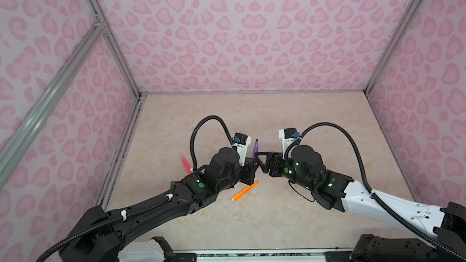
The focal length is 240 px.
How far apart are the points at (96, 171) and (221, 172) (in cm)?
62.0
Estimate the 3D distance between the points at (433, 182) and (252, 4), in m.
0.93
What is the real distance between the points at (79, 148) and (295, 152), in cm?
74.7
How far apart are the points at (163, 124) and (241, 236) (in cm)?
59.5
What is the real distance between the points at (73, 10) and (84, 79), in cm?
23.5
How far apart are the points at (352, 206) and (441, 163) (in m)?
0.53
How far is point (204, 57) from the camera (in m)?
1.11
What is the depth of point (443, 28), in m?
0.82
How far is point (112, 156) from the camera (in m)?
1.06
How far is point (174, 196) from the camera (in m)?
0.54
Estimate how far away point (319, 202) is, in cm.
60.1
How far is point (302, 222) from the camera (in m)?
0.83
